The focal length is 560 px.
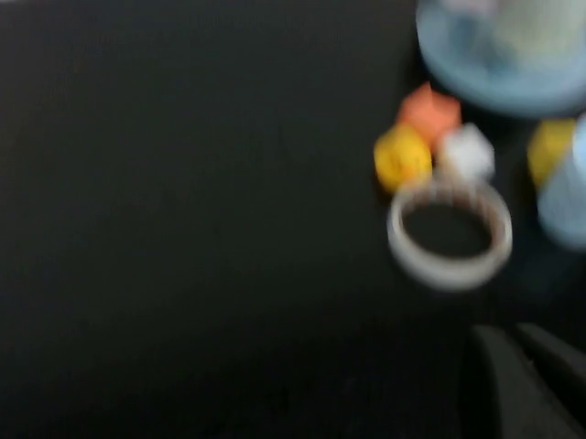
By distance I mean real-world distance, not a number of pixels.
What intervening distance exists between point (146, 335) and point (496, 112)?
15.42 inches

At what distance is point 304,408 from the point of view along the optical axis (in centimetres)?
37.6

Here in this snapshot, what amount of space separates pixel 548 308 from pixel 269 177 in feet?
0.81

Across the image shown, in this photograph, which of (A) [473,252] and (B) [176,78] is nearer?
(A) [473,252]

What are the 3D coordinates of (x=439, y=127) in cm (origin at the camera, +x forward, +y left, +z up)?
(49.4, -12.7, 8.6)

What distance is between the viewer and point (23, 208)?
1.456ft

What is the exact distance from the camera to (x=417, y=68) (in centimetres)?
58.5

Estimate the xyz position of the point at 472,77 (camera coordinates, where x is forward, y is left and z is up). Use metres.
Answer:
(0.544, -0.172, 0.144)

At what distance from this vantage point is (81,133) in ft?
1.63

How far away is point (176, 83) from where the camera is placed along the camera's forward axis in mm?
545

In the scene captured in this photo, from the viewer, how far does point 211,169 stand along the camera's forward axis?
0.49 m

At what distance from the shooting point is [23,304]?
399mm

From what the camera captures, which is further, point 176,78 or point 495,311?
point 176,78

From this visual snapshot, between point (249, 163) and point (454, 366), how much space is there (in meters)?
0.24

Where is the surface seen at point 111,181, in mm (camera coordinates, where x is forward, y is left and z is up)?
(469, 154, 37)

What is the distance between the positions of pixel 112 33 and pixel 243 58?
13.6 cm

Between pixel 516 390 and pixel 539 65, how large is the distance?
47.6 cm

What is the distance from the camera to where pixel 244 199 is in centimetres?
47.1

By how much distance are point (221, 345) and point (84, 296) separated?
10.6 centimetres

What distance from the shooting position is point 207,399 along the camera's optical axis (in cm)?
37.4
